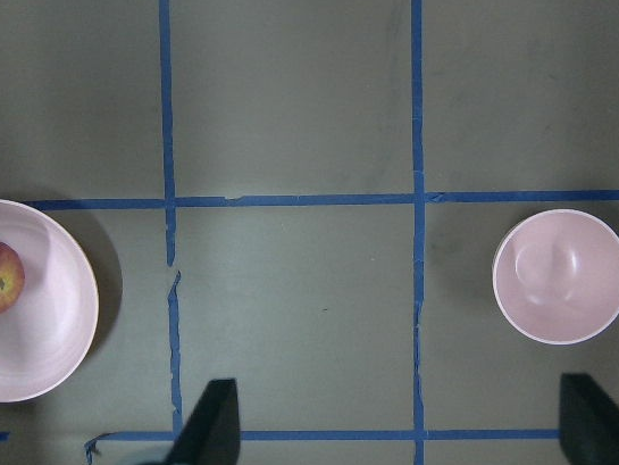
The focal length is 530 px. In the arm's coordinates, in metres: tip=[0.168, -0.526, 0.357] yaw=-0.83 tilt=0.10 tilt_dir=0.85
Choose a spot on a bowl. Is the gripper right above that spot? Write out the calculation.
Bowl: pixel (562, 276)
Spot straight below the gripper: (377, 256)
Gap right in the image ≈ 0.179 m
Gap up in the image ≈ -0.023 m
Image right, in the arm's axes = (cos(yaw), sin(yaw)) = (cos(-0.83), sin(-0.83)) = (0.675, -0.738)
Image up, in the arm's axes = (-sin(yaw), cos(yaw)) = (0.738, 0.675)
Move = gap right × image right + gap up × image up = 0.179 × (0.675, -0.738) + (-0.023) × (0.738, 0.675) = (0.104, -0.148) m
Target = tip + move = (0.168, -0.526) + (0.104, -0.148) = (0.272, -0.674) m
Distance to move = √(0.104² + (-0.148)²) = 0.181 m
Lined up (within 0.02 m)? 0.181 ≥ 0.02, so no
